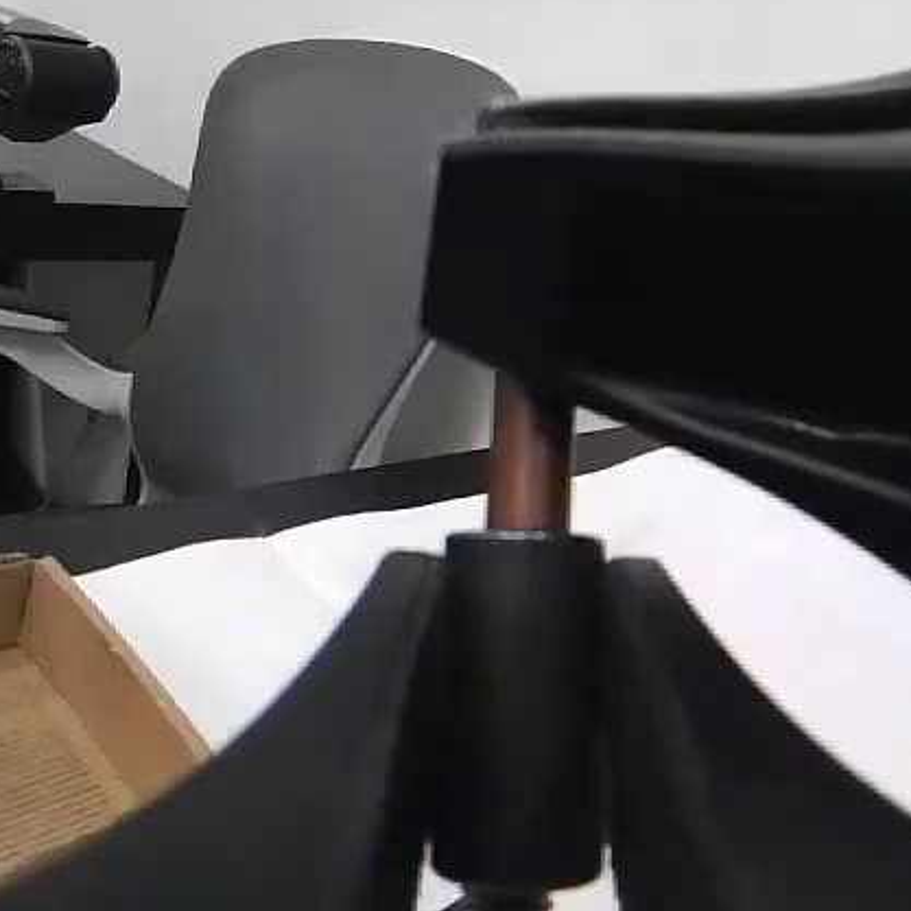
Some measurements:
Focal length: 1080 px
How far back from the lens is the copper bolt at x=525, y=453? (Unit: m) Approximately 0.12 m.
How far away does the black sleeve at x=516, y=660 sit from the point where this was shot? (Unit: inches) Roughly 4 in.
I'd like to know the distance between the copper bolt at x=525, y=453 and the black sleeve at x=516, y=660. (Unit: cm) The distance is about 2 cm.
